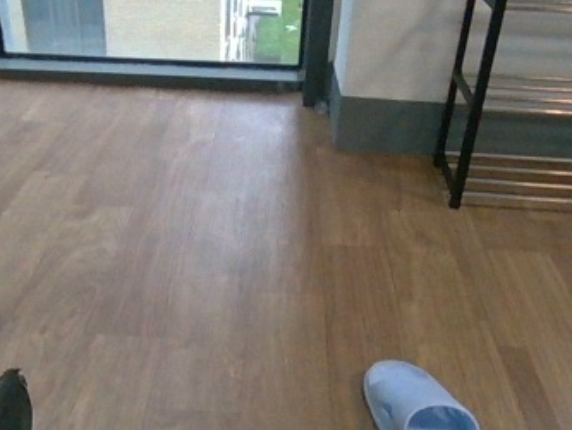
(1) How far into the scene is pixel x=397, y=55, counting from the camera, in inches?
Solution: Approx. 53.3 inches
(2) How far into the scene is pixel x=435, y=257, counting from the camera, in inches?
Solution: Approx. 42.4 inches
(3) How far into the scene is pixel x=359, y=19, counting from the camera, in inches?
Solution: Approx. 52.2 inches
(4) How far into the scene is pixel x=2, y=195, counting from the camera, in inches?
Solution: Approx. 48.0 inches
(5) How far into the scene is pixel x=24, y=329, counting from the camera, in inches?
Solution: Approx. 34.5 inches
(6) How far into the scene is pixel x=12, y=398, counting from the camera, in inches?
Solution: Approx. 3.5 inches
